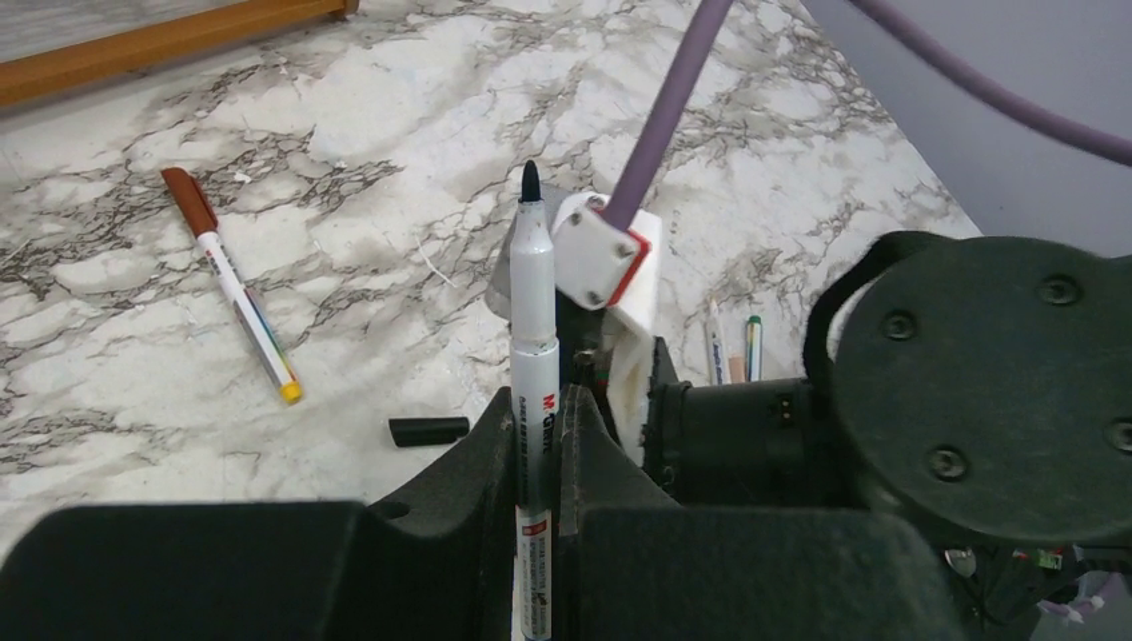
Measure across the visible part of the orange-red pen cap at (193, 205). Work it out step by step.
True size ≈ 4.0 cm
Opposite edges: (173, 167), (208, 232)
Size in the image = sqrt((208 - 173)^2 + (232 - 167)^2) = 74 px
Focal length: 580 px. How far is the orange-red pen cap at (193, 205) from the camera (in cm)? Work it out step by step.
Depth = focal length * true size / size in the image = 580 * 4.0 / 74 = 31.4 cm
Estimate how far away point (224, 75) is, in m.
0.346
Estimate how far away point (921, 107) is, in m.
0.652
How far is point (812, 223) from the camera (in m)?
0.513
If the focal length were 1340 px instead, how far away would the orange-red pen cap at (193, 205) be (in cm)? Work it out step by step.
Depth = focal length * true size / size in the image = 1340 * 4.0 / 74 = 72.4 cm
